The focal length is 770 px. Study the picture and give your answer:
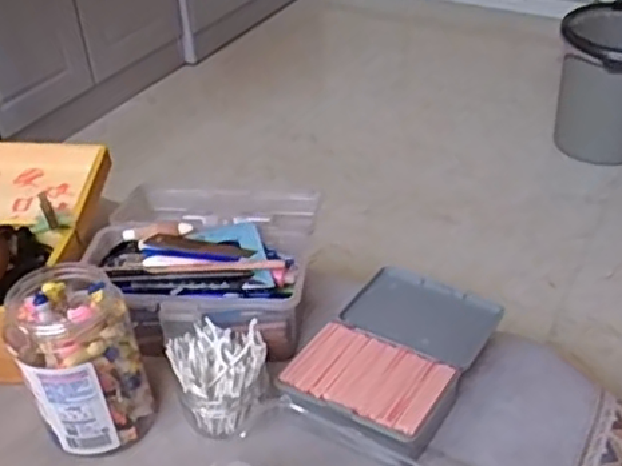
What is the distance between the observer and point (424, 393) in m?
0.570

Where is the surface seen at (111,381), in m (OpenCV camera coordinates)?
(-0.147, 0.111, 0.569)

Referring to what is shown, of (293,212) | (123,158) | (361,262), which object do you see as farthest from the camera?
(123,158)

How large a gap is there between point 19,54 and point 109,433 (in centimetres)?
151.6

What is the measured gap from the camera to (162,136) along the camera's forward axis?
80.47 inches

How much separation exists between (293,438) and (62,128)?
64.32 inches

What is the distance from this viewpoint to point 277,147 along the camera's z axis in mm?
2037

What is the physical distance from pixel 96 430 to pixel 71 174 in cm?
32.1

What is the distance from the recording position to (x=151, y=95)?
215.0cm

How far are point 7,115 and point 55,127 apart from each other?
4.61 inches

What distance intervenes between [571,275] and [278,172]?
721 millimetres

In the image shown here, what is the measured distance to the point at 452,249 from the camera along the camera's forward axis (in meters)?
1.557

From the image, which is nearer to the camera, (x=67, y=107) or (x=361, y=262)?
(x=361, y=262)

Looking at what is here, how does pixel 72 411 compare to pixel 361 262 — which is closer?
pixel 72 411

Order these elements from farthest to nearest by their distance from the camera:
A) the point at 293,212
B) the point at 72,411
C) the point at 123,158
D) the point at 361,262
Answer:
the point at 123,158 > the point at 361,262 > the point at 293,212 > the point at 72,411

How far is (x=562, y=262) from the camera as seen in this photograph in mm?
1504

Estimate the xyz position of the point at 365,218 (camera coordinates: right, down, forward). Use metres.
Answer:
(0.122, -0.027, 1.682)

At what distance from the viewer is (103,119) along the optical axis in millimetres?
2059

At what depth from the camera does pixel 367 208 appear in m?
1.720

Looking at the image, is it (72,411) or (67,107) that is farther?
(67,107)

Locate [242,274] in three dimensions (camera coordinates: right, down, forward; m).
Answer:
(-0.056, 0.037, 0.650)

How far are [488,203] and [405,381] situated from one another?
1.163 m

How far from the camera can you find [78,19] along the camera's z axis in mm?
1918
